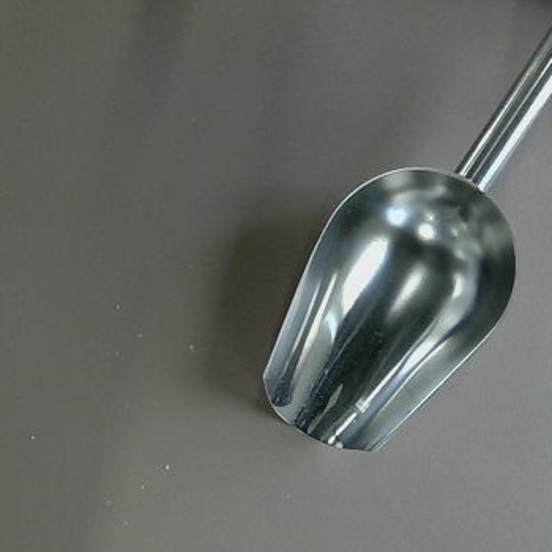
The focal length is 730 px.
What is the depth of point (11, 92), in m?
0.377
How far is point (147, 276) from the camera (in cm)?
37.9
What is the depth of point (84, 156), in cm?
37.9
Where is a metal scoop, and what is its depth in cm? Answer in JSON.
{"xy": [406, 281], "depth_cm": 36.6}
